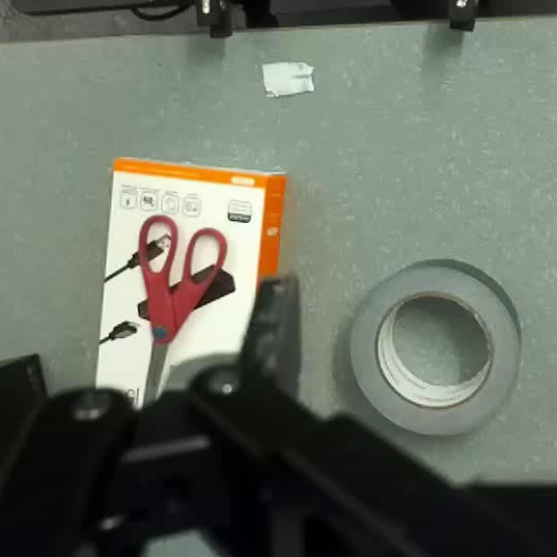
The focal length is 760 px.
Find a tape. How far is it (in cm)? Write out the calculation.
Location: (426, 407)
Edge pixels: (350, 351), (518, 344)
Apparent size = sqrt((518 - 350)^2 + (351 - 344)^2) = 168 px
Actual size: about 11.9 cm
Distance from the camera = focal length * actual size / apparent size = 760 * 11.9 / 168 = 53.8 cm
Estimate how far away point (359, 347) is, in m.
0.55
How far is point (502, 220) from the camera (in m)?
0.56
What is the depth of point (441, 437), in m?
0.58
